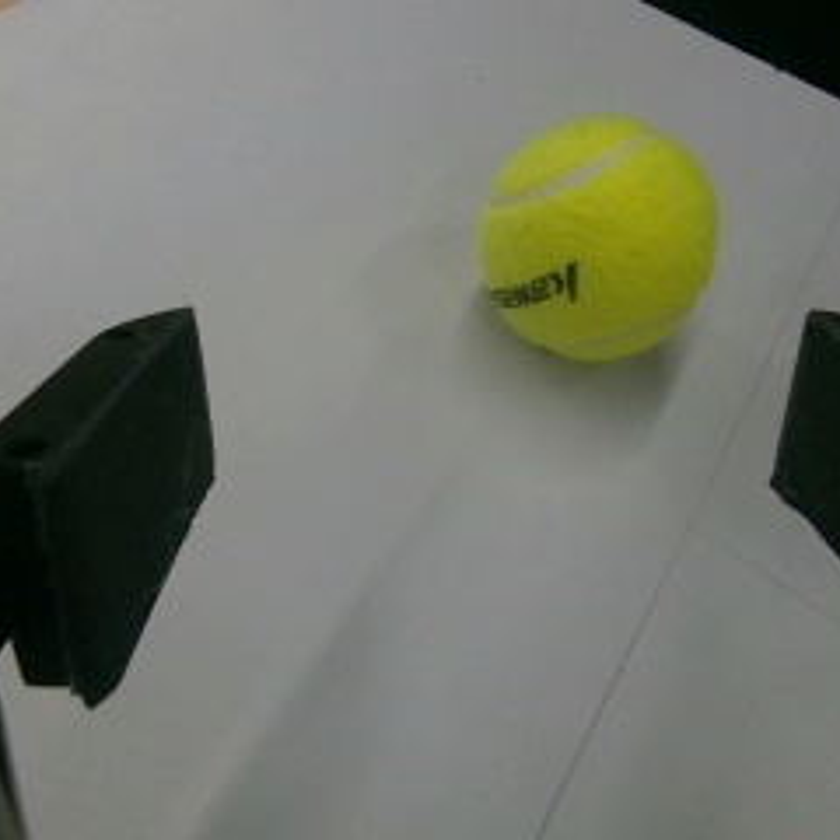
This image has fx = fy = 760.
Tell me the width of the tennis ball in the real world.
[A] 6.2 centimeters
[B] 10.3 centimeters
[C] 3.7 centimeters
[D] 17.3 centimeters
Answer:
A
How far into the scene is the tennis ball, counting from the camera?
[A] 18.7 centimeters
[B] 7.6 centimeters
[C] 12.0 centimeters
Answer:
A
